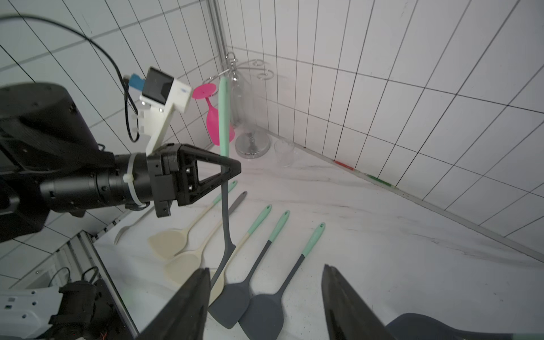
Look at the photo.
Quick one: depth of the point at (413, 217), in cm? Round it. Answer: Roughly 55 centimetres from the viewpoint.
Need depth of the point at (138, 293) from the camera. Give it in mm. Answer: Estimated at 498 millimetres.
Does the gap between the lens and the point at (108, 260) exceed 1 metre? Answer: no
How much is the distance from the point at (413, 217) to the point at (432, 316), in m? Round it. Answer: roughly 0.23 metres
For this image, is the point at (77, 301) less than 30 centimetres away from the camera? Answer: no
